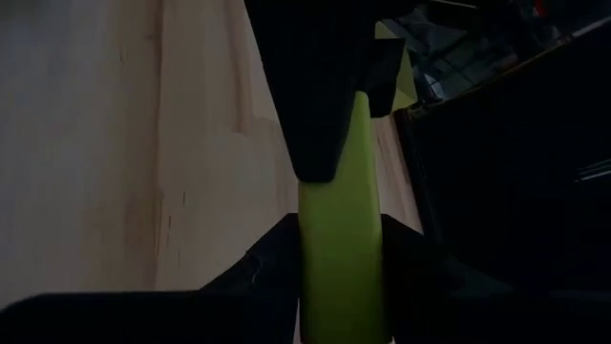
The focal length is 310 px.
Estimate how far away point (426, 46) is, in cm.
329.3
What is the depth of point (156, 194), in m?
0.232
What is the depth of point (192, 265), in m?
0.232
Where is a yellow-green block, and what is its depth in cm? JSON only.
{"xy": [342, 305], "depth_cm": 8.2}
